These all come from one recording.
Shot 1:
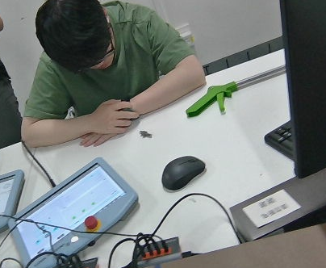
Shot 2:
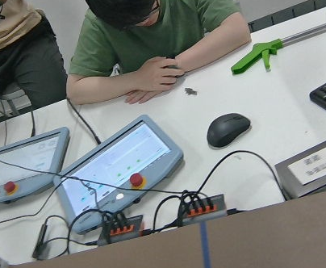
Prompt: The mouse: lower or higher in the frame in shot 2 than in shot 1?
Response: Higher.

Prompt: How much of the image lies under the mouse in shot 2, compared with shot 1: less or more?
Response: More.

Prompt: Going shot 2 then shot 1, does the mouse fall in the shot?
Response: Yes.

